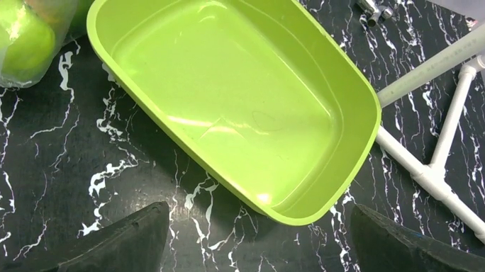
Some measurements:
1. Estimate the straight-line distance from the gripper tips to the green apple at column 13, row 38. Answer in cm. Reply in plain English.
Roughly 26.9 centimetres.
